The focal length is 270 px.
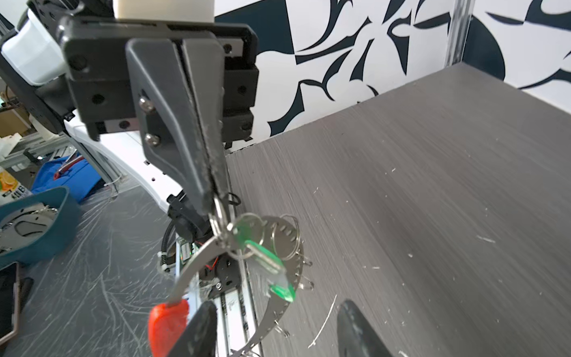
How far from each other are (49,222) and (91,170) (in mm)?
157

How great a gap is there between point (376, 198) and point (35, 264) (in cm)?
73.5

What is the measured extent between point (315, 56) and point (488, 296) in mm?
580

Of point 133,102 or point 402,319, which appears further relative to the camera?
point 402,319

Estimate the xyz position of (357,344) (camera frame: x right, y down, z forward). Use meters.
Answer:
(0.019, 0.041, 0.077)

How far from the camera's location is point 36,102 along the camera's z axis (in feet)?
1.23

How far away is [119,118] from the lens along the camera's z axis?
6.03 inches

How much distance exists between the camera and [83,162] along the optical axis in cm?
77.2

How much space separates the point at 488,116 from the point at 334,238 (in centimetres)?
44.6

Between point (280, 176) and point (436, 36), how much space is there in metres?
0.60

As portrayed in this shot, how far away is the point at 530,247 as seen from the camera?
418 millimetres

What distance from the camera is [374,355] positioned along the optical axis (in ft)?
0.23

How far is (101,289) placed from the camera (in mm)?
519

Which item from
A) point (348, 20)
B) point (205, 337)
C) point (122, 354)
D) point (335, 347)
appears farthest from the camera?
point (348, 20)

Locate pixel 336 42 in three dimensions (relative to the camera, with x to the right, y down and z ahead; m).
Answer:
(0.132, -0.334, 0.690)

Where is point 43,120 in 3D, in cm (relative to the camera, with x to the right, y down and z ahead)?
(-35.7, -8.2, 38.8)

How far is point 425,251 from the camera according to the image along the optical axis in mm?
445

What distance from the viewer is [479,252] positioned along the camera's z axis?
428 mm

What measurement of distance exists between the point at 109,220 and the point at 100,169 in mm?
132

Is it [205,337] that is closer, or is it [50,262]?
[205,337]

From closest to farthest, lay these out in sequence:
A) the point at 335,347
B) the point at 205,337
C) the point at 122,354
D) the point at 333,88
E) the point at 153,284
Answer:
1. the point at 205,337
2. the point at 335,347
3. the point at 122,354
4. the point at 153,284
5. the point at 333,88

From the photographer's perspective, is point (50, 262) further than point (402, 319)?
Yes

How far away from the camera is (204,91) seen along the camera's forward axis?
12.2cm
